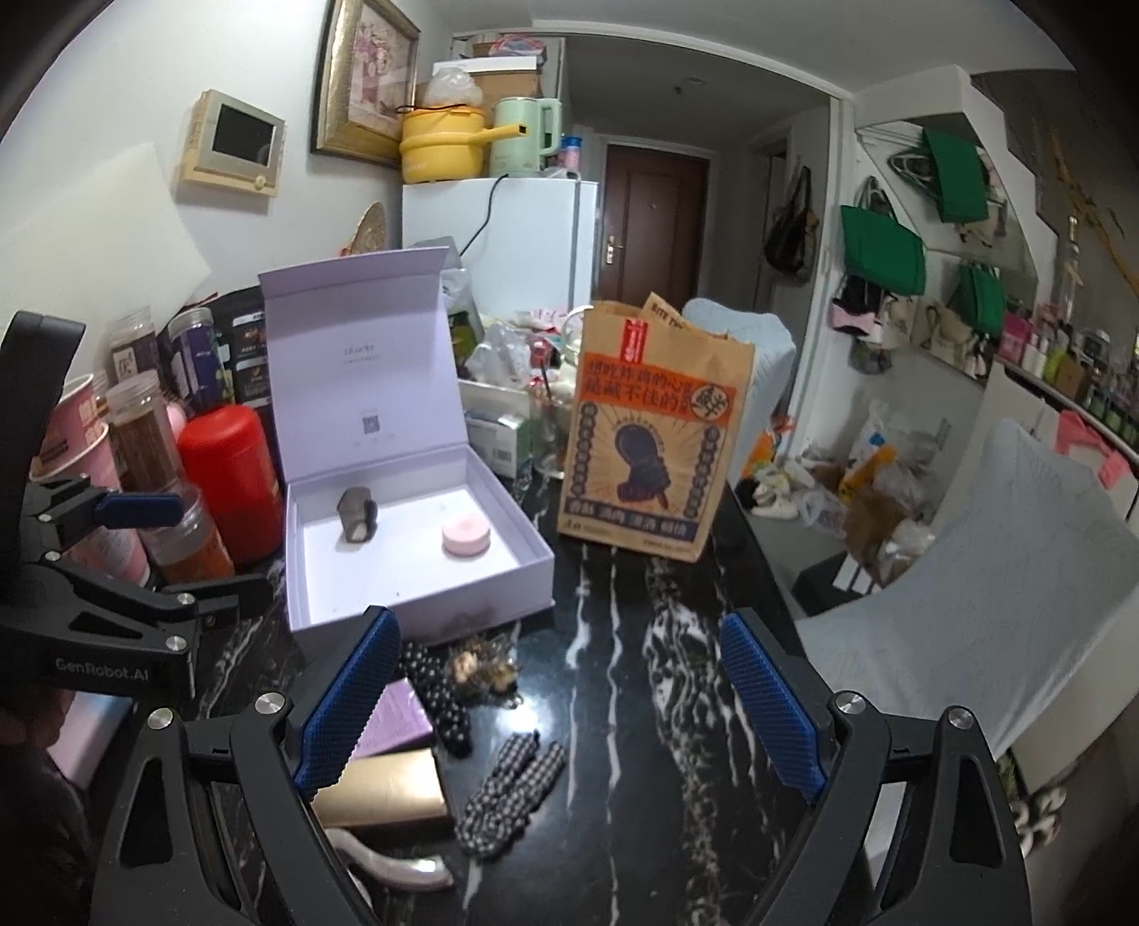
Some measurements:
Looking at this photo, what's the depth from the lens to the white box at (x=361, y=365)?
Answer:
Relative to the camera, the white box at (x=361, y=365) sits at a depth of 45.2 centimeters.
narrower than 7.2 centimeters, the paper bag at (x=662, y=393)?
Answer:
no
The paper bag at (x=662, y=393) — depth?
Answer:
The paper bag at (x=662, y=393) has a depth from the camera of 37.0 centimeters.
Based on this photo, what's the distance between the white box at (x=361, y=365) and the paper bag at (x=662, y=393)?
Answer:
The straight-line distance between the white box at (x=361, y=365) and the paper bag at (x=662, y=393) is 33.2 centimeters.
